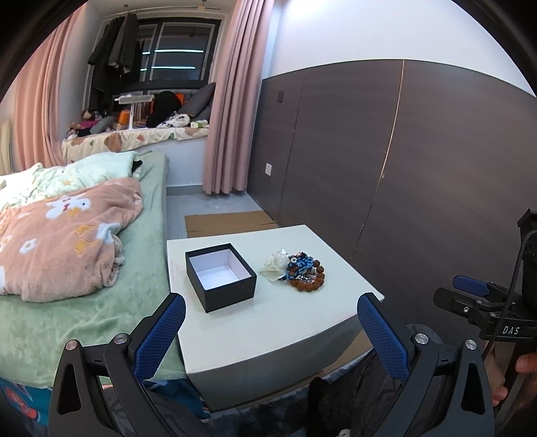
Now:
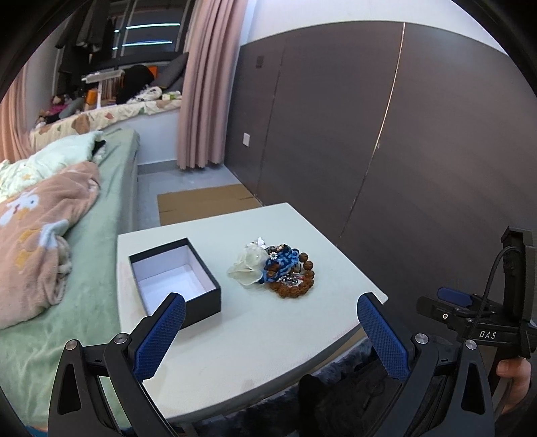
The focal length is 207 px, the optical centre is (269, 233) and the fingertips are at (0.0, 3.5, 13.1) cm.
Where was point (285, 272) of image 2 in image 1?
[302, 272]
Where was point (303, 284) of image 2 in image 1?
[316, 282]
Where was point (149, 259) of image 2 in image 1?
[201, 256]
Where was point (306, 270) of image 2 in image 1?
[318, 273]
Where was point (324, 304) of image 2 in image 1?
[331, 297]
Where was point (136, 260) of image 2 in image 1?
[191, 255]
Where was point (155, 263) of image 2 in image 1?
[205, 260]
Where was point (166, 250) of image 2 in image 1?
[214, 251]
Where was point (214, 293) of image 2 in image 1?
[250, 280]
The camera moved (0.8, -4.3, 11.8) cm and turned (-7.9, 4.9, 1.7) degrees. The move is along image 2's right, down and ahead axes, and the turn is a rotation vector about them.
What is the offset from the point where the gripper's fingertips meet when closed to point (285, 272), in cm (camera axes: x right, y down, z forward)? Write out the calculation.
In image 1: (302, 272)
Lens distortion: small
Without the rotation = (302, 272) rotated by (7.9, -4.9, -1.7) degrees = (284, 242)
Parallax in y = 242 - 272 = -30 px
Pixels from centre = 242 - 233 = 9 px
Depth = (focal length · move down - pixels from centre · move ahead) / parallax = (207 · (-4.3) - 9 · 11.8) / (-30) = (-890.1 - 106.2) / (-30) = -996.3 / (-30) = 33.2 cm
Right of the camera = (x - centre x) · depth / focal length = (285 - 269) · 33.2 / 207 = 2.6 cm
Down from the camera = (y - centre y) · depth / focal length = (272 - 233) · 33.2 / 207 = 6.3 cm
From the fingertips = (right, down, depth) - fingertips = (2.6, 6.3, 33.2) - (0.0, 3.5, 13.1) = (2.6, 2.8, 20.1) cm
Between the fingers? no
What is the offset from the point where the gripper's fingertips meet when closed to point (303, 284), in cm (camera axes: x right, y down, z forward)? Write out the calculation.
In image 1: (316, 282)
Lens distortion: small
Without the rotation = (316, 282) rotated by (7.9, -4.9, -1.7) degrees = (298, 251)
Parallax in y = 251 - 284 = -33 px
Pixels from centre = 251 - 233 = 18 px
Depth = (focal length · move down - pixels from centre · move ahead) / parallax = (207 · (-4.3) - 18 · 11.8) / (-33) = (-890.1 - 212.4) / (-33) = -1102.5 / (-33) = 33.4 cm
Right of the camera ≈ 5.6 cm
Down from the camera ≈ 8.4 cm
From the fingertips = (right, down, depth) - fingertips = (5.6, 8.4, 33.4) - (0.0, 3.5, 13.1) = (5.6, 4.9, 20.3) cm
Between the fingers? no
